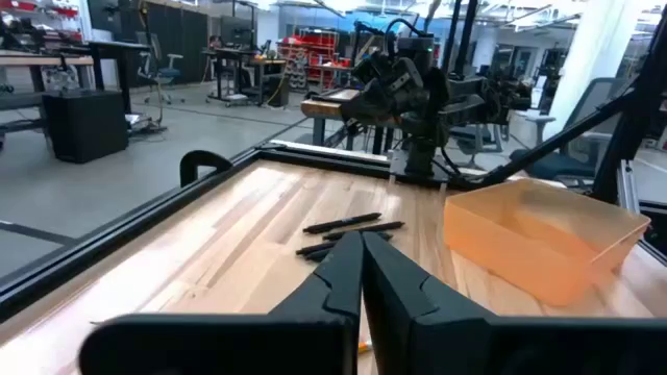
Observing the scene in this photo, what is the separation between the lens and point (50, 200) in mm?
2419

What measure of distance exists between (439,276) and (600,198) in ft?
1.497

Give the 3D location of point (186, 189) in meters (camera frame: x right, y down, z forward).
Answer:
(-0.250, -0.002, 0.561)

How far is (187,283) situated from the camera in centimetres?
36.7

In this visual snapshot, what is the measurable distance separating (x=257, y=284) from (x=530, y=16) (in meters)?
5.298

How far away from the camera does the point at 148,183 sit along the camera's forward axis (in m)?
2.854

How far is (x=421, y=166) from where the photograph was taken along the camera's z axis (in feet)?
2.414

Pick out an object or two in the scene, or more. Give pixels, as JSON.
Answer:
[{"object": "pens", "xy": [340, 234]}]

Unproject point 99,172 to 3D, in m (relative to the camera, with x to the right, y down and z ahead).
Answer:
(-2.113, -0.161, 2.987)

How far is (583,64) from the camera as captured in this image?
3495 millimetres

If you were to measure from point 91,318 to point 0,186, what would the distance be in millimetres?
3219

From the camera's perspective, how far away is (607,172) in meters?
0.638

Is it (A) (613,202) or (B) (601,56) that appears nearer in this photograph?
(A) (613,202)

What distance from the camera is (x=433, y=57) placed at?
592 millimetres

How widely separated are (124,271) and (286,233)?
7.97 inches

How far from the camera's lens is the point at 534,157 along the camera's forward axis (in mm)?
666

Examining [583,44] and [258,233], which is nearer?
[258,233]

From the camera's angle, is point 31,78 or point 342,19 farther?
point 342,19
